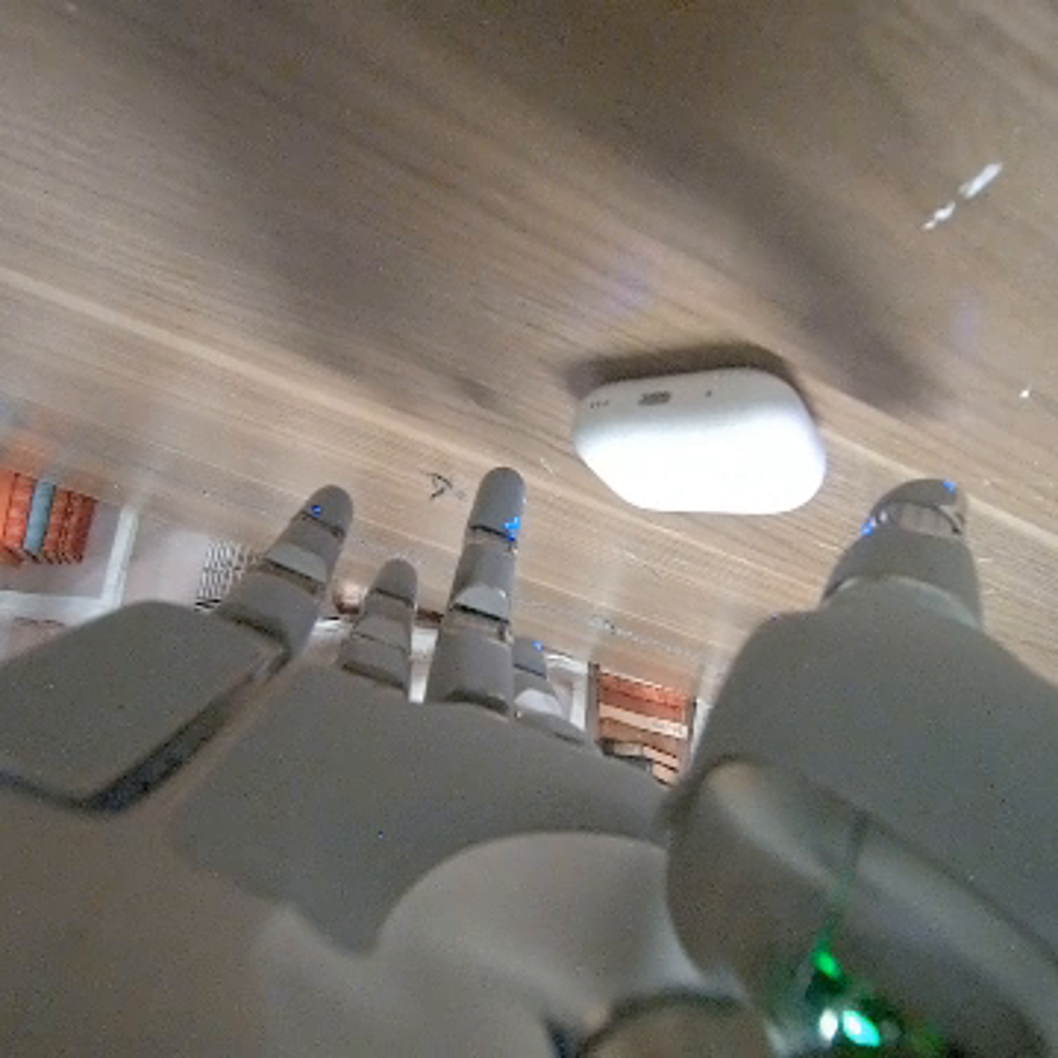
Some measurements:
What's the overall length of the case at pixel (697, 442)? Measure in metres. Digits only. 0.06
